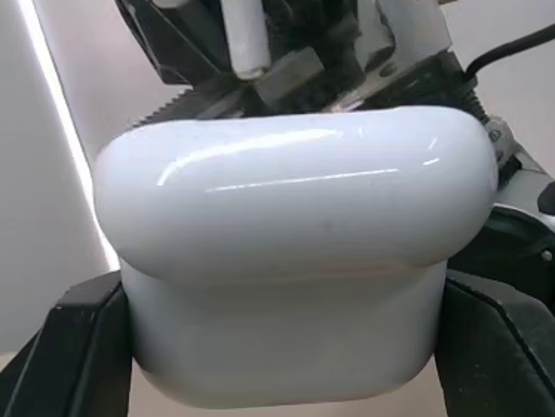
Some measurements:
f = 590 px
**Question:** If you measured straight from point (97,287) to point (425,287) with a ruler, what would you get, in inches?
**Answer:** Roughly 1.9 inches

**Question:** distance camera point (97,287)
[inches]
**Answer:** Roughly 3.4 inches

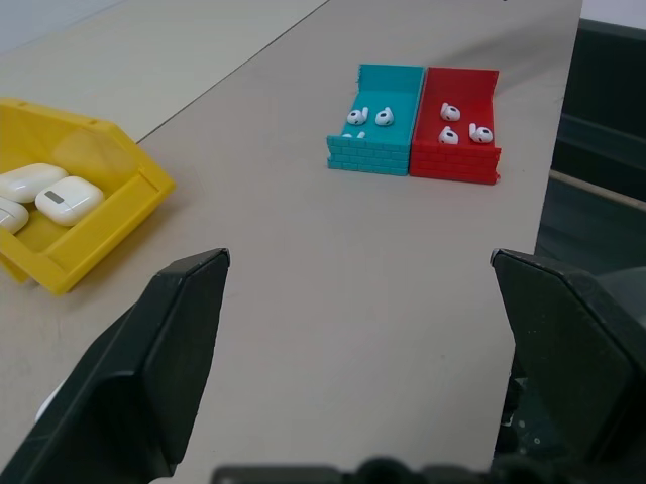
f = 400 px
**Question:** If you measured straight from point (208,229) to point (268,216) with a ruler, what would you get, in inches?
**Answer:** Roughly 1.8 inches

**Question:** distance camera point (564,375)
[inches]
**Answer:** Roughly 2.9 inches

